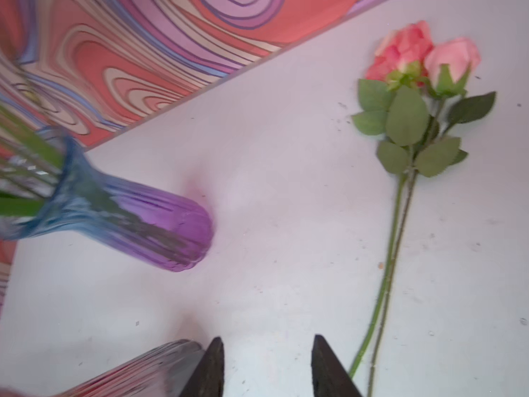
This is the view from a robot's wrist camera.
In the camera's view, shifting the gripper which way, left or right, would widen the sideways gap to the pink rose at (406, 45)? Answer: Left.
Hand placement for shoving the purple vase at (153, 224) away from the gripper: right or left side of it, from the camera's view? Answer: Right.
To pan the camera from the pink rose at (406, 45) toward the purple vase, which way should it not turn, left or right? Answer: Right.
